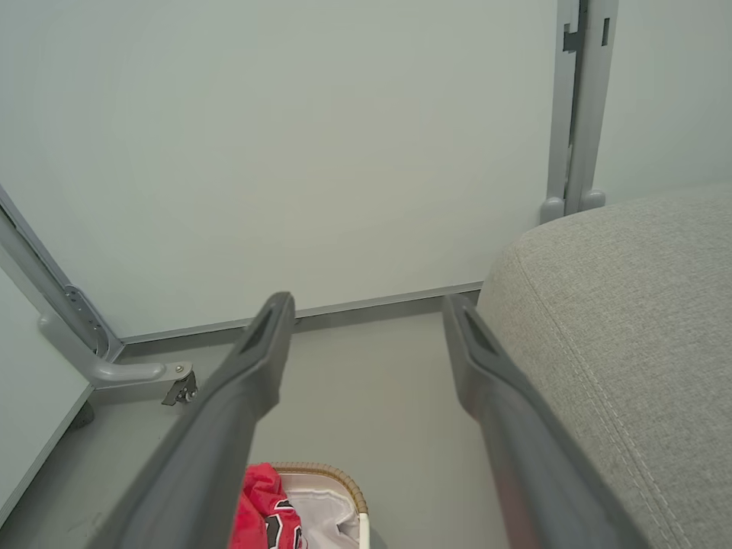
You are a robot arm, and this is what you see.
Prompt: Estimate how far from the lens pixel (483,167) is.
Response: 637 millimetres

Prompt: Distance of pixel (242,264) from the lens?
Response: 737 millimetres

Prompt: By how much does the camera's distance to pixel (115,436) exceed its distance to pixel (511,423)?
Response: 647 millimetres

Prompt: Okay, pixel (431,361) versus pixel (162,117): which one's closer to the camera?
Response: pixel (162,117)

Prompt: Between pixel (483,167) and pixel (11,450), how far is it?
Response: 901 millimetres

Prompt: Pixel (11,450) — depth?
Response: 557 millimetres

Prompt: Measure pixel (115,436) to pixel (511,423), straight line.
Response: 886 millimetres

